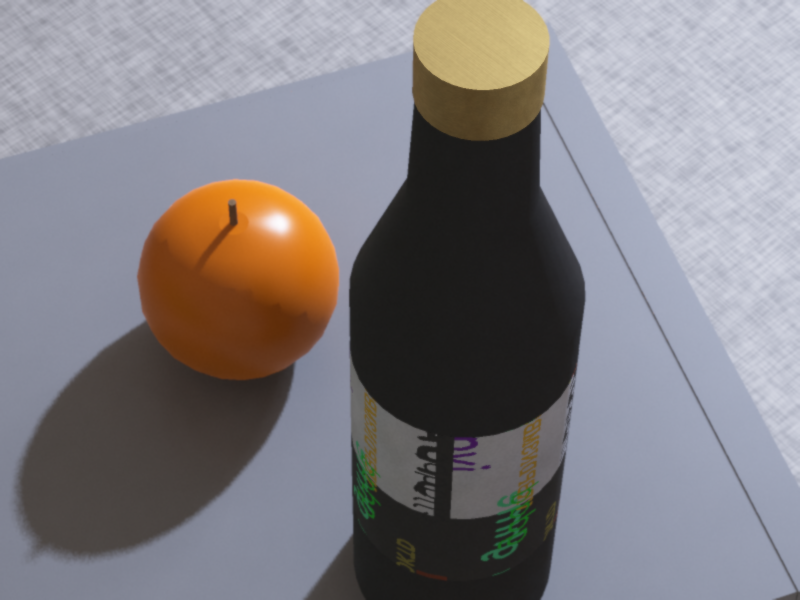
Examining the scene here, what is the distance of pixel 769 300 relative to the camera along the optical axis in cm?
132.6

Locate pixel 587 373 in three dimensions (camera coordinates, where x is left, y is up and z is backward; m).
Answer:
(-0.060, -0.024, -0.715)

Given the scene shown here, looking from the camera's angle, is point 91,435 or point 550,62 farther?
point 550,62

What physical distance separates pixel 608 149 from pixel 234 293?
0.544ft

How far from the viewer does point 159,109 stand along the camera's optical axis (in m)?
1.410

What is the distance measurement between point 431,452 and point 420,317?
0.049 m

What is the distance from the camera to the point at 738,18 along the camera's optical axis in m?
1.460

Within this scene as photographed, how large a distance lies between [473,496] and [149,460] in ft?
0.474

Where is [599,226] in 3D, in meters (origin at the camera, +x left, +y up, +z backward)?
(-0.067, 0.025, -0.751)

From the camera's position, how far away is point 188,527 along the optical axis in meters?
0.681

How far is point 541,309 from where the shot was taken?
541 mm

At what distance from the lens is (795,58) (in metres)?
1.440

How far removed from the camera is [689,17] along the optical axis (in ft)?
4.792

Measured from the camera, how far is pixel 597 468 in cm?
69.5

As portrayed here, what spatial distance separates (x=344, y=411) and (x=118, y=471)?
0.074 metres

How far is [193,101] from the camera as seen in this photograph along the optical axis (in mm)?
1414

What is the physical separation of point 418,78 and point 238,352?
0.206 metres

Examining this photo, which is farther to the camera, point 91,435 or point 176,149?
point 176,149

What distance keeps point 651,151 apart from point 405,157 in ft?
2.120

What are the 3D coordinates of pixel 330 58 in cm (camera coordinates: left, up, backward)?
(4.5, 15.6, -143.7)
